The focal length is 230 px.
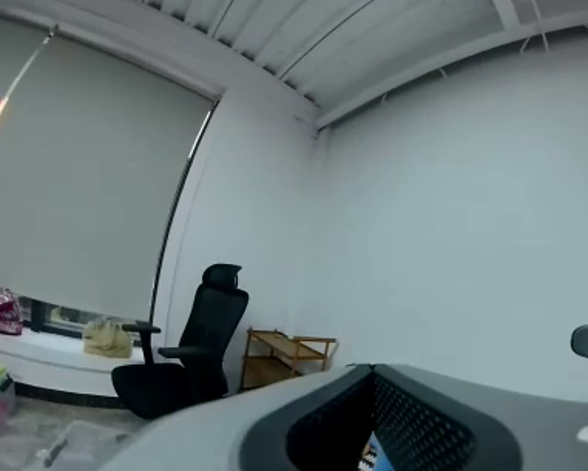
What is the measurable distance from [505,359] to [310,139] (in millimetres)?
2428

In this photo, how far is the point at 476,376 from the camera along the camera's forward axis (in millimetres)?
697

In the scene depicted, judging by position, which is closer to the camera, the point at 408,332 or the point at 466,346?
the point at 466,346

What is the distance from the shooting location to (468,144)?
107.4 cm

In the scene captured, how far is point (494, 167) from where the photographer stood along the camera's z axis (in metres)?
0.905

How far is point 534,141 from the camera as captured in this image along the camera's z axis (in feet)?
2.430

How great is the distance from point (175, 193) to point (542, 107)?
2.499 metres

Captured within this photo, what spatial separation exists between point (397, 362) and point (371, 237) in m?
0.802

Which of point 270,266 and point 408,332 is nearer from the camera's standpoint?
point 408,332

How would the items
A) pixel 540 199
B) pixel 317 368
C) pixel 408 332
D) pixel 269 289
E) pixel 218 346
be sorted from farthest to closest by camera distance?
pixel 269 289 > pixel 317 368 > pixel 218 346 > pixel 408 332 > pixel 540 199

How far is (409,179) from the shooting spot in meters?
1.365

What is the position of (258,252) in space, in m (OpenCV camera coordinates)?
(-0.292, 0.137, 1.992)

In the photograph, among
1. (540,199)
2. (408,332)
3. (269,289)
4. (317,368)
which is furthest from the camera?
(269,289)

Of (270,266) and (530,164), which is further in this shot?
(270,266)

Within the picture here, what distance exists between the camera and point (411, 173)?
1.374 metres

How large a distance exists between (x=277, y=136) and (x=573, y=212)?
2268mm

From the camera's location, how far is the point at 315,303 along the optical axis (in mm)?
1759

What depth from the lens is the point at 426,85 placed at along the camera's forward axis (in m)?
1.507

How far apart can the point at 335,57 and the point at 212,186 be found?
1464 millimetres

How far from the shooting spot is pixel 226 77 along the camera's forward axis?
2.011 m

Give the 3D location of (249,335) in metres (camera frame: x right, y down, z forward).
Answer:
(-0.383, 0.785, 1.844)

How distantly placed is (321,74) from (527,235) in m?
2.149

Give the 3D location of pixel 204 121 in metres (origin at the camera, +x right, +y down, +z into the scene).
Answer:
(-0.813, -0.982, 2.035)
